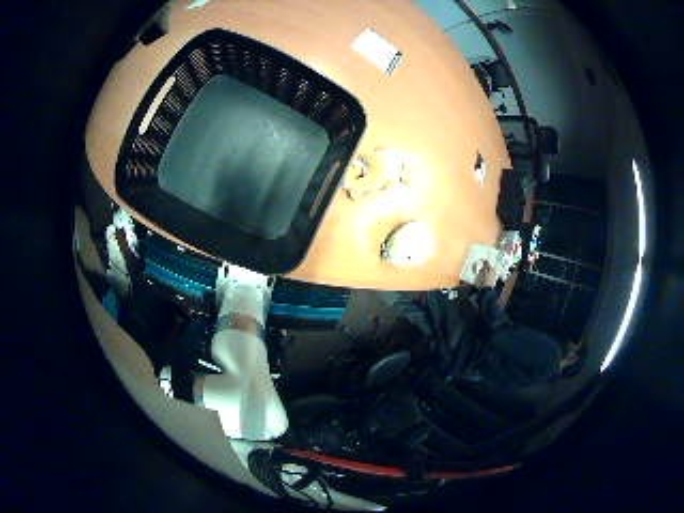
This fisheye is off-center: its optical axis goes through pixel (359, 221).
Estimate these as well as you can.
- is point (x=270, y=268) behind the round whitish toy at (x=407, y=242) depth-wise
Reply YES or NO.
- NO
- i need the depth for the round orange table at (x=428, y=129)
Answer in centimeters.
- 50.1 cm, roughly.
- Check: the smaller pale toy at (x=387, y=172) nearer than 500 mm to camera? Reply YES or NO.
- YES
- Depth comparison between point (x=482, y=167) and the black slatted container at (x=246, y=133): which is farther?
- It's point (x=482, y=167).
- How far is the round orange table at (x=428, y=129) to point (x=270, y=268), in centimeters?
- That's roughly 62.1 cm.
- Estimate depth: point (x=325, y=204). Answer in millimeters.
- It's roughly 226 mm from the lens.
